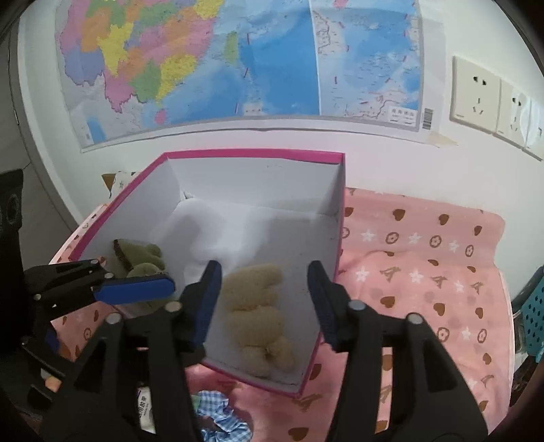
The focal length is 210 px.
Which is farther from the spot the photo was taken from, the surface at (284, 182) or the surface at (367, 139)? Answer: The surface at (284, 182)
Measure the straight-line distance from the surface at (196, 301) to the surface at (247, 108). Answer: 26 cm
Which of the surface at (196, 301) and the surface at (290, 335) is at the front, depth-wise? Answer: The surface at (196, 301)
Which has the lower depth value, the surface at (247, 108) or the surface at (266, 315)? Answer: The surface at (266, 315)
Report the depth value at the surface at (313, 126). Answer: 25 cm
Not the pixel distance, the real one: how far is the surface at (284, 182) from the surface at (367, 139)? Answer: 13 cm
